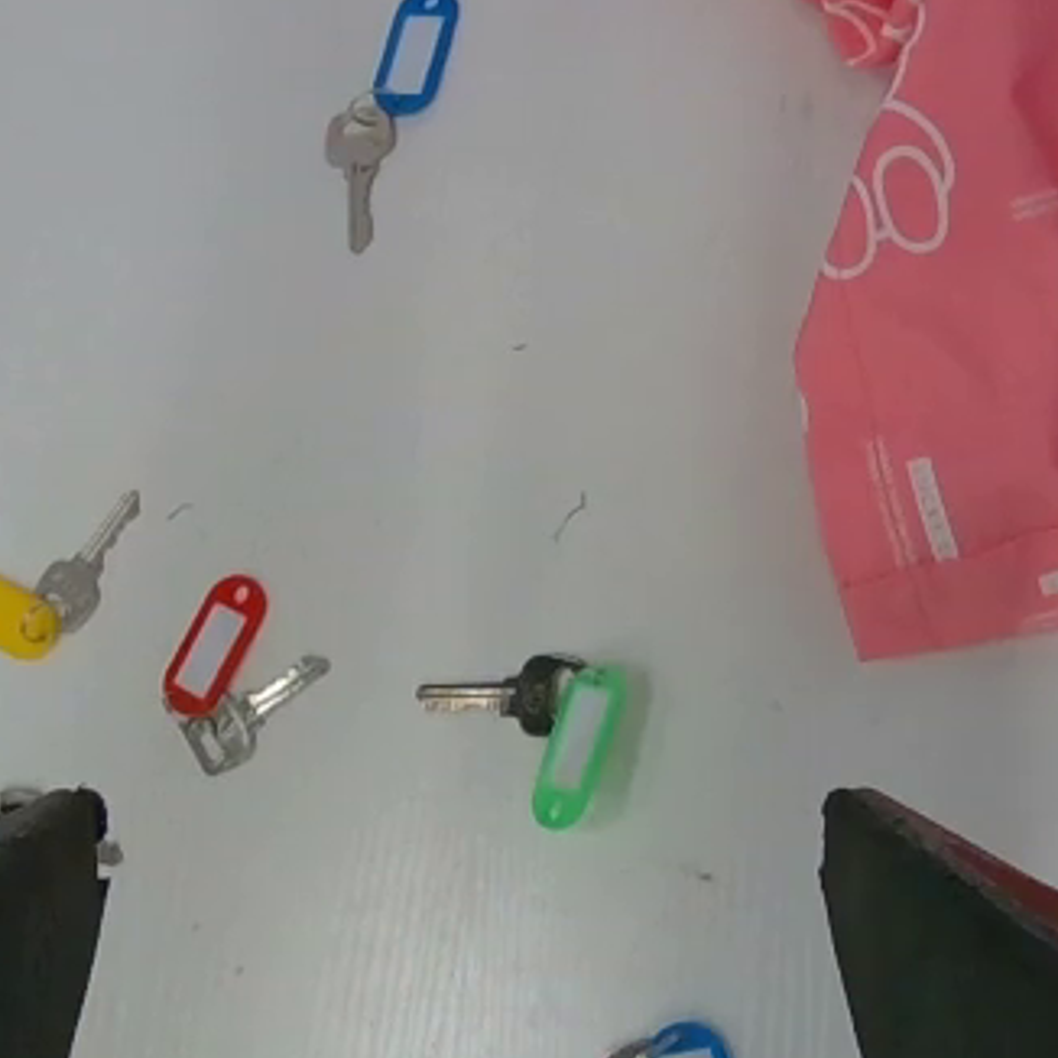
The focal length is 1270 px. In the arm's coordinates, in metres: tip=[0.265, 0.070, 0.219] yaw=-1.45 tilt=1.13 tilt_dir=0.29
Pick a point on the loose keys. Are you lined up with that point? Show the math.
Loose keys: pixel (576, 744)
Going straight down, the gripper lands at: (730, 886)
Error right in the image ~ -0.039 m
Error up in the image ~ 0.039 m
Image right, in the arm's axes = (cos(yaw), sin(yaw)) = (cos(-1.45), sin(-1.45)) = (0.121, -0.993)
Image up, in the arm's axes = (-sin(yaw), cos(yaw)) = (0.993, 0.121)
Move = error right * image right + error up * image up = -0.039 * (0.121, -0.993) + 0.039 * (0.993, 0.121) = (0.034, 0.043) m
New position = tip + move = (0.265, 0.070) + (0.034, 0.043) = (0.299, 0.113) m
Distance to move = sqrt(0.034**2 + 0.043**2) = 0.055 m
Lined up (within 0.02 m)? 0.055 >= 0.02, so no
